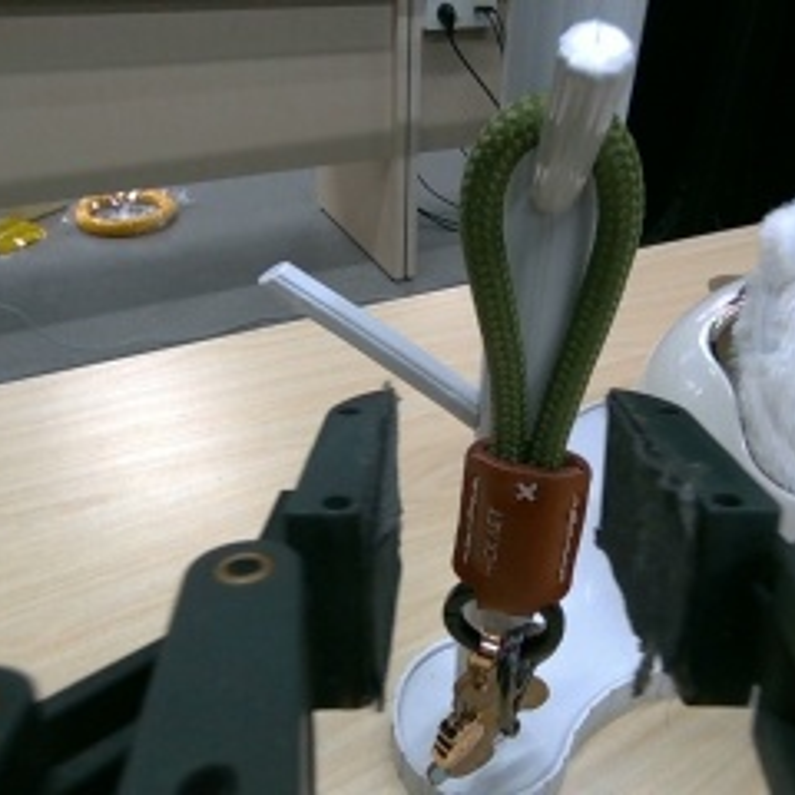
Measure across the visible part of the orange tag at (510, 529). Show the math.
Physical size ≈ 2.2 cm
Opposite edges: (463, 523), (578, 539)
Size in pixels = √((578 - 463)² + (539 - 523)²) = 116 px
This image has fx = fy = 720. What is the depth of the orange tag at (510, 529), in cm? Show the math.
Distance = focal length · physical size / size in pixels = 720 · 2.2 / 116 = 13.7 cm
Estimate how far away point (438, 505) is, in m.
0.323
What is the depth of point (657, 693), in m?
0.250
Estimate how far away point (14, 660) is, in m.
0.251
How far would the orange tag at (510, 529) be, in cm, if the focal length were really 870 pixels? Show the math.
Distance = focal length · physical size / size in pixels = 870 · 2.2 / 116 = 16.5 cm
